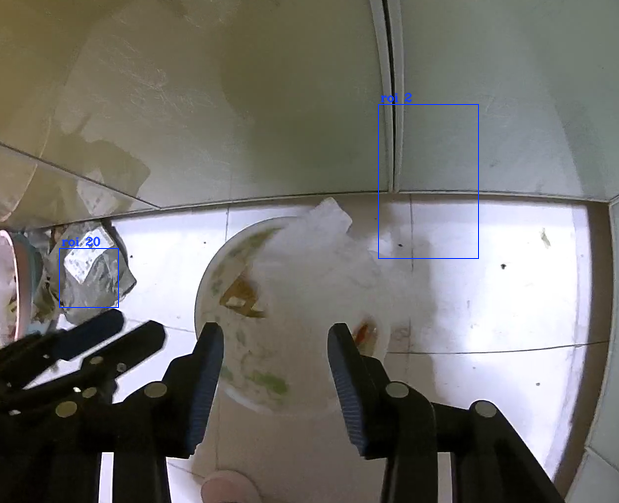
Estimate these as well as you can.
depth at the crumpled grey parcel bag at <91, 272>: 0.482 m
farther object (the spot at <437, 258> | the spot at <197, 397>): The spot at <437, 258>
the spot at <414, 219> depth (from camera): 0.415 m
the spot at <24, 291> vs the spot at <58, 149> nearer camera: The spot at <58, 149>
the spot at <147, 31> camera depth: 0.103 m
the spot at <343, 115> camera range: 0.197 m
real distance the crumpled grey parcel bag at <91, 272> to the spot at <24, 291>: 0.213 m
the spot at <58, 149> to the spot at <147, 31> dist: 0.191 m
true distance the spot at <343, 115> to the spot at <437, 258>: 0.277 m
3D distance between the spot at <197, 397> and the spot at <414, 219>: 0.394 m
